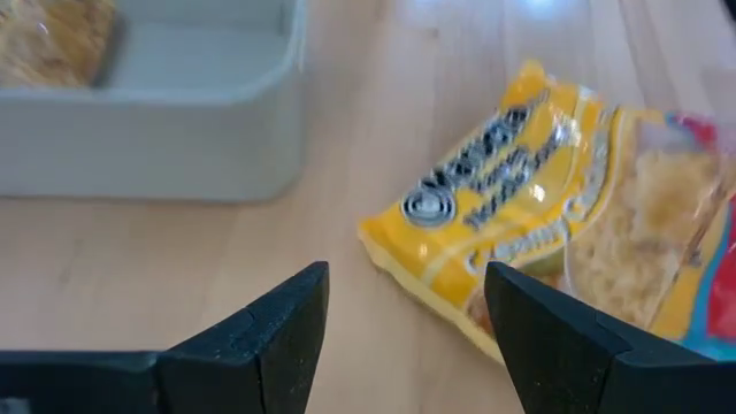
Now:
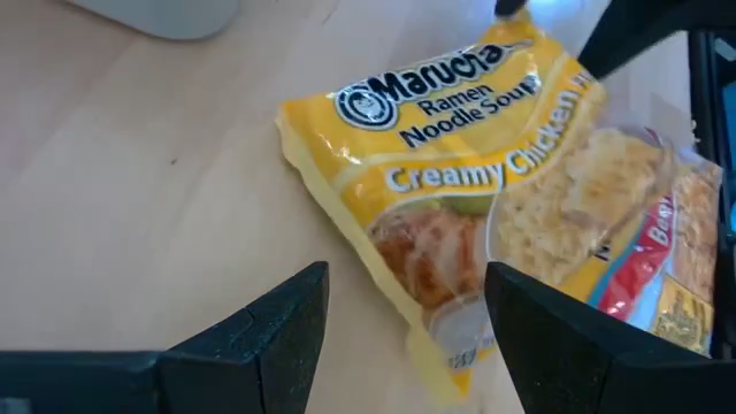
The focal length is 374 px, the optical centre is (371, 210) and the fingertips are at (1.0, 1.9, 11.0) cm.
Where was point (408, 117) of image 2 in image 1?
[465, 202]
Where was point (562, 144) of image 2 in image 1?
[611, 177]
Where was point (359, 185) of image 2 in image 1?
[444, 276]
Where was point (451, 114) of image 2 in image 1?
[499, 186]
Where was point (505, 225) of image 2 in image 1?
[583, 274]
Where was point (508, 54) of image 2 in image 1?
[531, 111]
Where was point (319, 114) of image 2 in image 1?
[392, 227]
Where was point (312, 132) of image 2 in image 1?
[392, 243]
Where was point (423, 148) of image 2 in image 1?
[487, 227]
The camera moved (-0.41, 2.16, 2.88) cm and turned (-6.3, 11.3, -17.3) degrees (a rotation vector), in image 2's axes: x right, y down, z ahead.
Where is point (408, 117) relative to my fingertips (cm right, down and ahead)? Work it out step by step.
Same point in image 1: (465, 202)
Lens distortion: small
Corrected for the turn = (465, 202) rotated by (6.3, -11.3, 17.3) degrees = (395, 179)
Shift in y = 179 - 117 = 62 px
Pixels from centre = 179 - 210 = -31 px
Depth = (focal length × move down - pixels from centre × move ahead) / shift = (374 × 2.16 - (-31) × 2.88) / 62 = (807.84 - (-89.28)) / 62 = 897.12 / 62 = 14.5 cm
Right of the camera = (x - centre x) × depth / focal length = (408 - 371) × 14.5 / 374 = 1.4 cm
Down from the camera = (y - centre y) × depth / focal length = (117 - 210) × 14.5 / 374 = -3.6 cm
Offset = (right, down, depth) - fingertips = (1.4, -3.6, 14.5) - (1.0, 1.9, 11.0) = (0.4, -5.5, 3.5) cm
Between the fingers? no
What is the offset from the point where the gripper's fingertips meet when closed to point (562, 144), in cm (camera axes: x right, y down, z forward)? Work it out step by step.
Same point in image 1: (611, 177)
Lens distortion: small
Corrected for the turn = (611, 177) rotated by (6.3, -11.3, 17.3) degrees = (524, 197)
Shift in y = 197 - 144 = 53 px
Pixels from centre = 197 - 210 = -13 px
Depth = (focal length × move down - pixels from centre × move ahead) / shift = (374 × 2.16 - (-13) × 2.88) / 53 = (807.84 - (-37.44)) / 53 = 845.28 / 53 = 15.9 cm
Right of the camera = (x - centre x) × depth / focal length = (562 - 371) × 15.9 / 374 = 8.1 cm
Down from the camera = (y - centre y) × depth / focal length = (144 - 210) × 15.9 / 374 = -2.8 cm
Offset = (right, down, depth) - fingertips = (8.1, -2.8, 15.9) - (1.0, 1.9, 11.0) = (7.1, -4.7, 4.9) cm
Between the fingers? no
